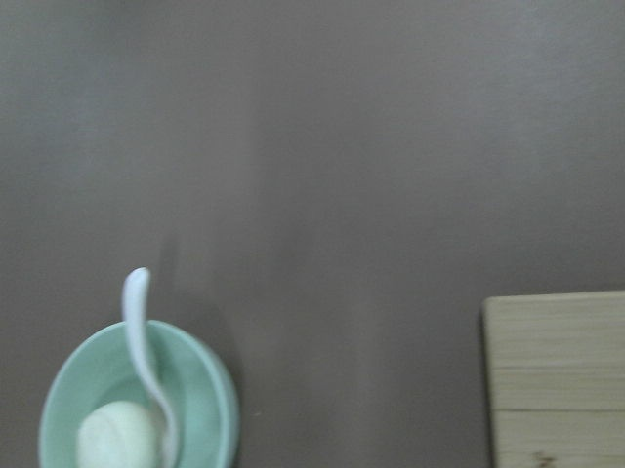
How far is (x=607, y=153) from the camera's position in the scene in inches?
11.52

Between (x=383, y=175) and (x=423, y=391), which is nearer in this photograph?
(x=423, y=391)

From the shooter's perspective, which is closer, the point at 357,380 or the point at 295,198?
the point at 357,380

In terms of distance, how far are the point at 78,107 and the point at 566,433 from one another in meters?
0.455

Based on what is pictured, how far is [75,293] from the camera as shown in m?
0.373

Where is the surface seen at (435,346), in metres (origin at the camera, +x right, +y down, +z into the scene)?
(0.078, 0.074, 0.292)

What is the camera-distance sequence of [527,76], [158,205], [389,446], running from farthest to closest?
1. [158,205]
2. [527,76]
3. [389,446]

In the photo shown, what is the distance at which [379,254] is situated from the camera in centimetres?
31.5

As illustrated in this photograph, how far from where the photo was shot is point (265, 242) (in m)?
0.340

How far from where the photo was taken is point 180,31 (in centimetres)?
40.5

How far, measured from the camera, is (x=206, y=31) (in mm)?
397

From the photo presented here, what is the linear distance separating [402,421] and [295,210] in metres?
0.163

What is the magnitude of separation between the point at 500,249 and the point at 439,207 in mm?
48

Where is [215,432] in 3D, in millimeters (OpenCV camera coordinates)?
(-68, 139, 314)

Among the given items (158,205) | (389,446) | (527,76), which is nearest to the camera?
(389,446)

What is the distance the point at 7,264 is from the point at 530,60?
45.7 cm

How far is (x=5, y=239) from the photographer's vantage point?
405 millimetres

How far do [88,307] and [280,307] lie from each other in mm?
165

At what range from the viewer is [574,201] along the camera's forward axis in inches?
11.47

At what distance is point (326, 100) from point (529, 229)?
6.88 inches

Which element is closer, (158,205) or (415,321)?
(415,321)

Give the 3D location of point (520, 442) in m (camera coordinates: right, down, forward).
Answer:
(0.117, 0.119, 0.254)

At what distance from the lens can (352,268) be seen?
31.8cm
